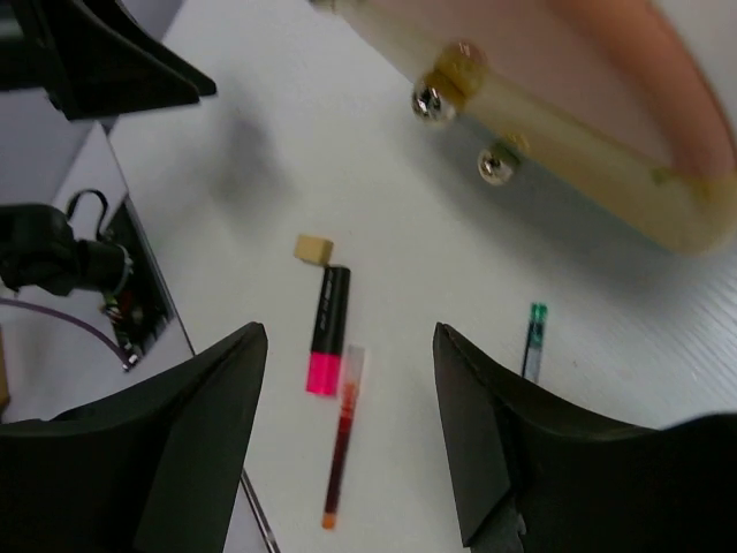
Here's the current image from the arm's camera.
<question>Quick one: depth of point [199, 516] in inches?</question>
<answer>3.6 in</answer>
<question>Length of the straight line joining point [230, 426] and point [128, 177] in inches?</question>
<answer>25.2 in</answer>
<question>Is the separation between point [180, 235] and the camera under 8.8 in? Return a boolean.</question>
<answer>false</answer>
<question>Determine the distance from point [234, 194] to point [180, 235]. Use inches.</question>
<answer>4.0 in</answer>
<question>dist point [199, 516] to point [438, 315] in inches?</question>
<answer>9.8 in</answer>
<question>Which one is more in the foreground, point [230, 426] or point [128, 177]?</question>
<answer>point [230, 426]</answer>
